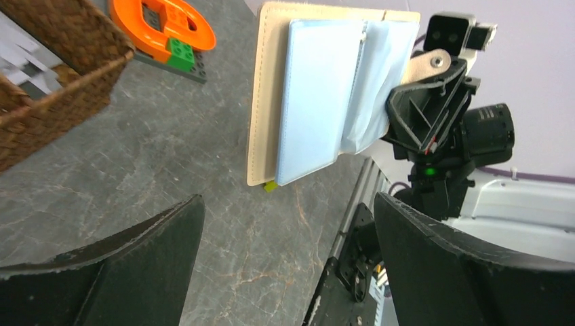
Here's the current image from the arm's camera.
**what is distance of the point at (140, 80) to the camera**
14 inches

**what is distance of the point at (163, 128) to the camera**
13 inches

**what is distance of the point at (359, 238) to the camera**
19 inches

